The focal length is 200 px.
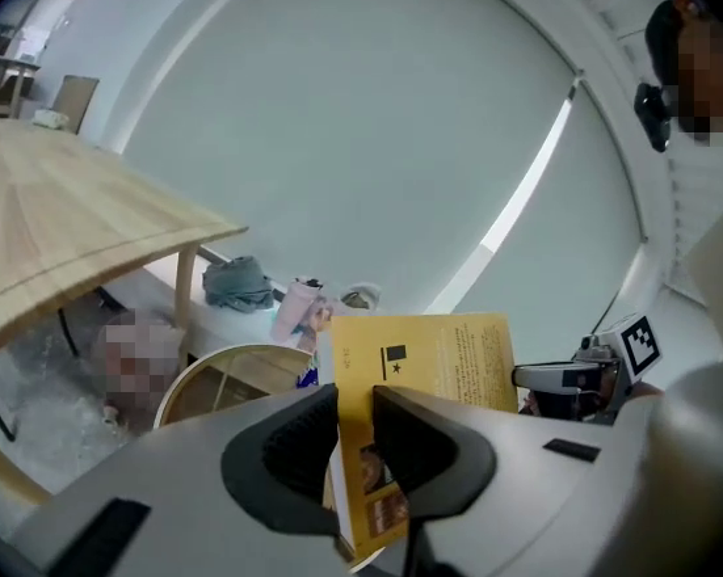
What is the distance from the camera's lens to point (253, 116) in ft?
1.852

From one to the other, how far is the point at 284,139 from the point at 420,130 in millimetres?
532

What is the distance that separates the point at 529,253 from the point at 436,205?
578mm

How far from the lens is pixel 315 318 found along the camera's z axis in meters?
0.699

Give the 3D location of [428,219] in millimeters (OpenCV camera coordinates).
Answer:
(284, -291, 797)

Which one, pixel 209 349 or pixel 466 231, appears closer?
pixel 209 349

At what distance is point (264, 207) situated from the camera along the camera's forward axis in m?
0.711

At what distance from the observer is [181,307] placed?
0.485m

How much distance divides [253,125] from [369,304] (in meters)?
0.897

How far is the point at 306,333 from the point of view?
2.307 feet

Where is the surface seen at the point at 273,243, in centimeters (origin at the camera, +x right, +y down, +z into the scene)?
(-36.4, -18.9, 76.8)

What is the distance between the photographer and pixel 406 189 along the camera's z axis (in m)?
0.741

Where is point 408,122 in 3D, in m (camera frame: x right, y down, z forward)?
(0.191, -0.650, 0.636)

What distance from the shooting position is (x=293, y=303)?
631 millimetres

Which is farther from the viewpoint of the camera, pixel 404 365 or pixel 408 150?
pixel 408 150

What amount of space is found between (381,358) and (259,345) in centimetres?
55.7

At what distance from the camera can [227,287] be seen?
2.061 feet

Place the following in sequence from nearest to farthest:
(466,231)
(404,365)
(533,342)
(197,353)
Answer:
1. (404,365)
2. (197,353)
3. (466,231)
4. (533,342)

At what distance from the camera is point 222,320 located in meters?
0.616

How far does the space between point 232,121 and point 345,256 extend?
73.9 cm

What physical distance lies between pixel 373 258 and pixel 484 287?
1.870ft

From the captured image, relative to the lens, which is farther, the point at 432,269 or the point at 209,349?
the point at 432,269

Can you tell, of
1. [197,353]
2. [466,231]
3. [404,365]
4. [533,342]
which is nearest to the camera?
[404,365]
